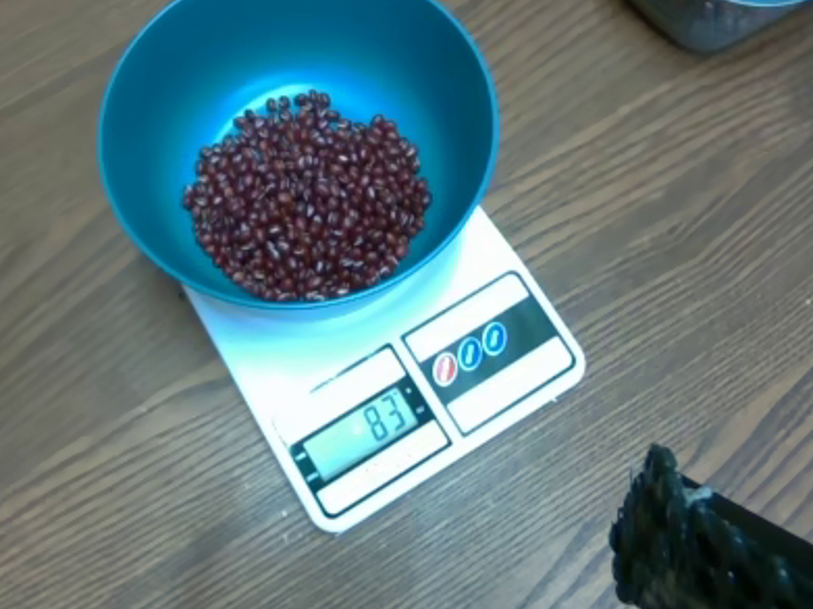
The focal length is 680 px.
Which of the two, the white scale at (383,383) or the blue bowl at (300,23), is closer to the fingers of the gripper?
the white scale
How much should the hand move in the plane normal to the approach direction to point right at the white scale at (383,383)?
right by 3.3 cm and down by 12.2 cm
